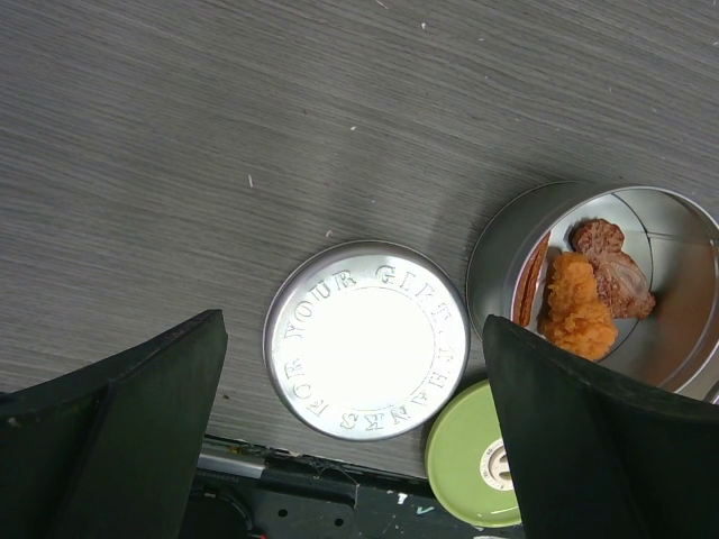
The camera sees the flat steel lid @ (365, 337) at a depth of 27.4 centimetres.
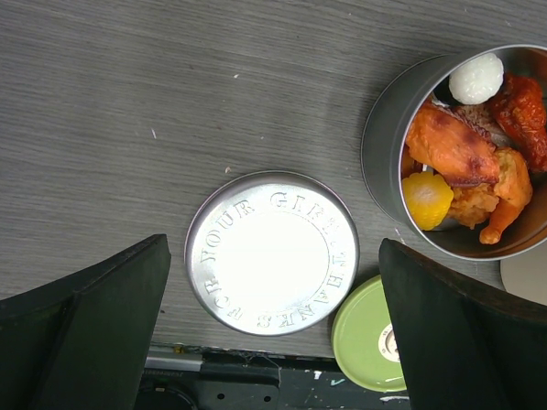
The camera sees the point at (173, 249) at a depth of 27.2 centimetres.
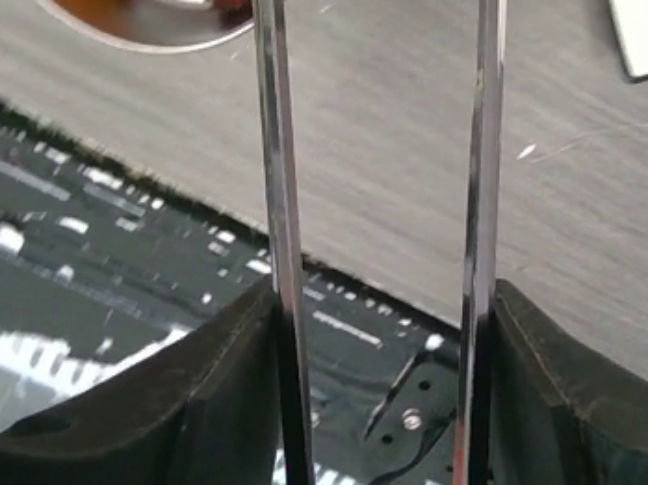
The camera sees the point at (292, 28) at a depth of 31.3 centimetres.
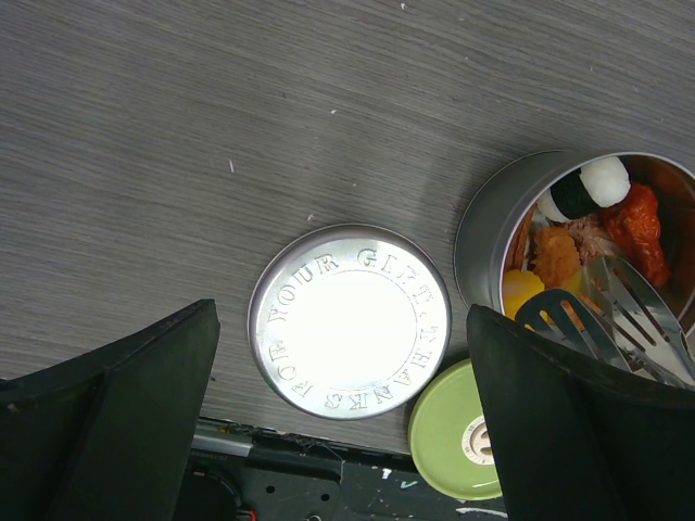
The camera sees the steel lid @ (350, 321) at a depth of 27.0 centimetres.
